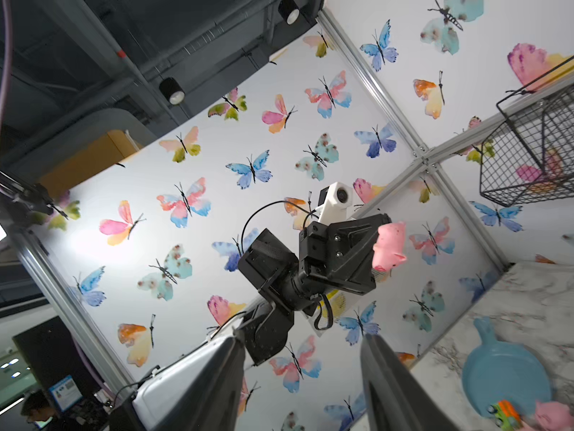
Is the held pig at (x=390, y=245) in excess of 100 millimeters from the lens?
Yes.
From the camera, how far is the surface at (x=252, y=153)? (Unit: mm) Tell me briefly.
The range from the camera to the surface at (x=252, y=153) is 765 millimeters.
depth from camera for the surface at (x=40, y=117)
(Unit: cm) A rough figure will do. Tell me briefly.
Looking through the camera, the surface at (x=40, y=117) is about 209 centimeters away.
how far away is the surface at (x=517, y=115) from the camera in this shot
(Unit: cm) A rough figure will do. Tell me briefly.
From the viewpoint of this photo, the surface at (x=517, y=115) is 45 centimeters away.
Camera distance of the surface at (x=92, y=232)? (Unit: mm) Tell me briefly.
Along the camera's viewing axis, the surface at (x=92, y=232) is 686 millimeters out.
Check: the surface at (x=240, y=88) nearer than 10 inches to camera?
No.
